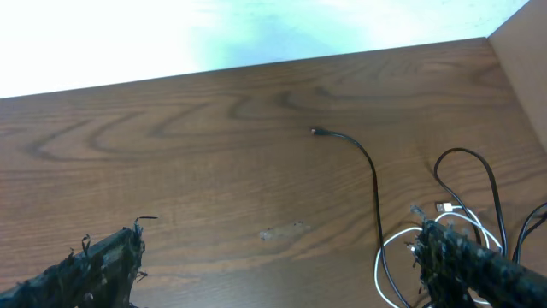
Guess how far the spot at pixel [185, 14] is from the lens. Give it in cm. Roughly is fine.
roughly 39 cm
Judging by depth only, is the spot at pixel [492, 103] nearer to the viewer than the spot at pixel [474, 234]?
nope
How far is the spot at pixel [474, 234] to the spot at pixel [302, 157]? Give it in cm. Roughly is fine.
roughly 31 cm
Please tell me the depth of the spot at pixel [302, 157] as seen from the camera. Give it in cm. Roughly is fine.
roughly 48 cm
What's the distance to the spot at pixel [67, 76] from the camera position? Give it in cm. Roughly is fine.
roughly 46 cm
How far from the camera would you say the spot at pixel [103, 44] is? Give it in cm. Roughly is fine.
roughly 41 cm
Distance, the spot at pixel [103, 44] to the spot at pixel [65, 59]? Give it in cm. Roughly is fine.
roughly 7 cm
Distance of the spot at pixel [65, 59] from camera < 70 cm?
yep
